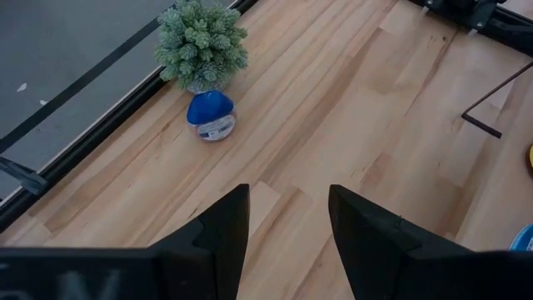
- In a y-up frame laid over the photo, is the y component of the offset vector from the blue bottle seen at (211, 116) toward the plant ball positive or negative?
= positive
- Which sideways direction, left or right, would bring the gripper nearer to the plant ball as the camera sees it?
= left
